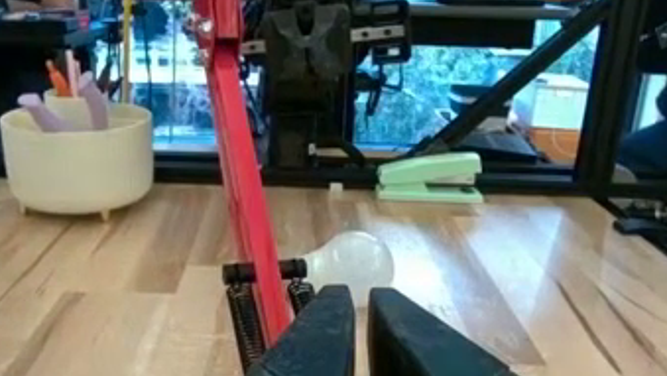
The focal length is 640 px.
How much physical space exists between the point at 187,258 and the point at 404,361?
0.52 meters

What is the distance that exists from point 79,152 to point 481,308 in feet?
1.29

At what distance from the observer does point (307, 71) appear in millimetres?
557

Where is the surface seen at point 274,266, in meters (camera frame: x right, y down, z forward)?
(-0.022, 0.029, 0.235)

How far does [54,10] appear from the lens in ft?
7.33

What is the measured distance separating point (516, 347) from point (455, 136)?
385mm

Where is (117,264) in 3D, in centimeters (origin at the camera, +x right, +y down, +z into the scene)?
(-19.4, 6.9, 55.4)

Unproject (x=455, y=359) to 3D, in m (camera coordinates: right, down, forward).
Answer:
(0.014, 0.020, 0.077)

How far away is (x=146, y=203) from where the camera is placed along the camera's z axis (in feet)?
2.31

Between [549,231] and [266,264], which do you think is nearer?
[266,264]

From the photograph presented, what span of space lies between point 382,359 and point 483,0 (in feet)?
3.91

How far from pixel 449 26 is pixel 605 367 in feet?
2.77

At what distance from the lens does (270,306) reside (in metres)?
0.23

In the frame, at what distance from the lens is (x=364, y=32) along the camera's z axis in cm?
59.7

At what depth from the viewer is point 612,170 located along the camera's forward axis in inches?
31.60

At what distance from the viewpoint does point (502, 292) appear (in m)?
0.54

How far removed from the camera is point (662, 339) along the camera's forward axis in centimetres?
48.4

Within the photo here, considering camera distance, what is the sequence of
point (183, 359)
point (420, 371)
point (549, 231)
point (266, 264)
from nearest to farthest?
point (420, 371)
point (266, 264)
point (183, 359)
point (549, 231)

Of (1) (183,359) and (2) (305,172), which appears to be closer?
(1) (183,359)

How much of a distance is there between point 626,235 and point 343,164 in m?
0.33

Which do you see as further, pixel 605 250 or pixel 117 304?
pixel 605 250

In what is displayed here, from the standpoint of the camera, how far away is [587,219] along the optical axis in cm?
72.4

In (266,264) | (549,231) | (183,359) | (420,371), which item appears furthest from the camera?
(549,231)
